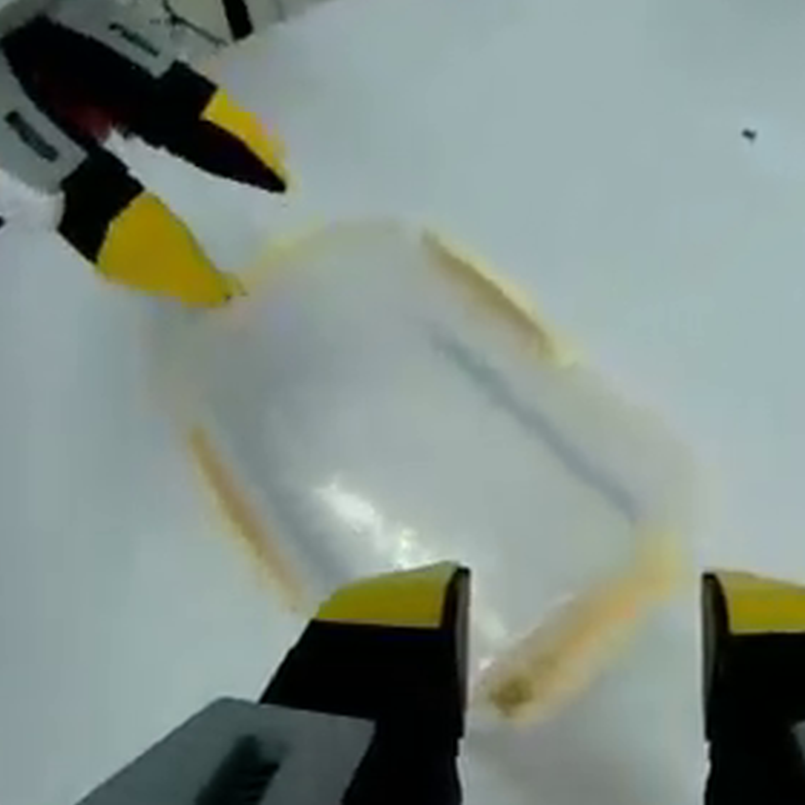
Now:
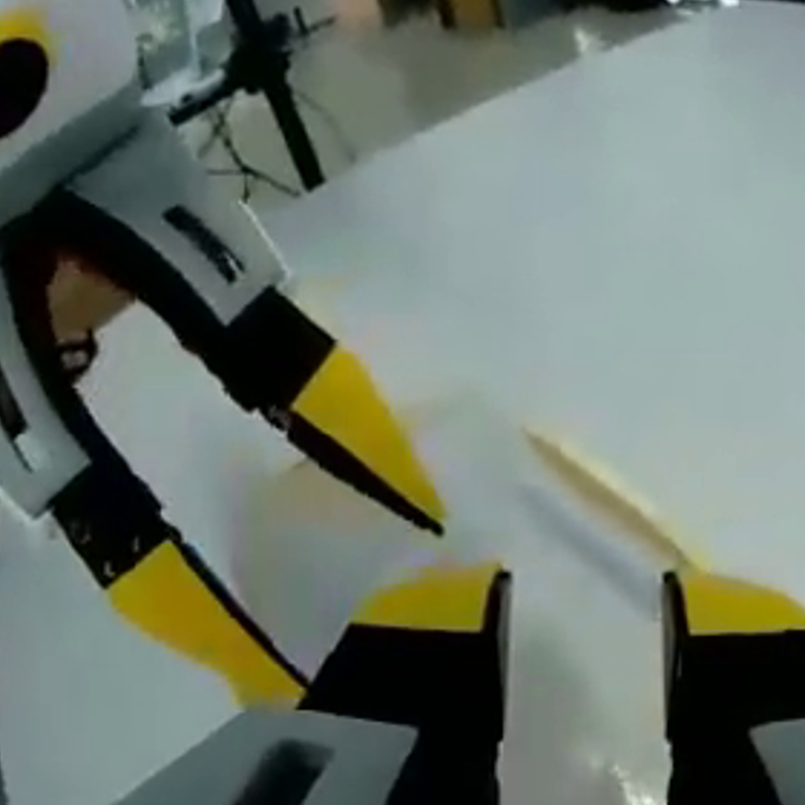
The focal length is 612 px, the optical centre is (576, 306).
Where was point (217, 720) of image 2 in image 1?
[145, 531]
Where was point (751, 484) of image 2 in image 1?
[633, 325]
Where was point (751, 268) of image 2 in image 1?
[656, 142]
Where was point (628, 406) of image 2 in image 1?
[530, 248]
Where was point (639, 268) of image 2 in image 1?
[553, 130]
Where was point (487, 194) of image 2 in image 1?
[417, 50]
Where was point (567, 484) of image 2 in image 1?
[471, 311]
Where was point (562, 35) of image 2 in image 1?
out of view
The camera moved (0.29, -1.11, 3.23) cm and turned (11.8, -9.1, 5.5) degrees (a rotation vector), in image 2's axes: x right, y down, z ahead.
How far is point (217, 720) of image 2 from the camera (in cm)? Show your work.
In image 1: (145, 531)
Lens distortion: too large to triangulate
Depth ≈ 17.3 cm
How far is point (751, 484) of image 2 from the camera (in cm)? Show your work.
In image 1: (633, 325)
Lens distortion: too large to triangulate
Depth ≈ 22.7 cm
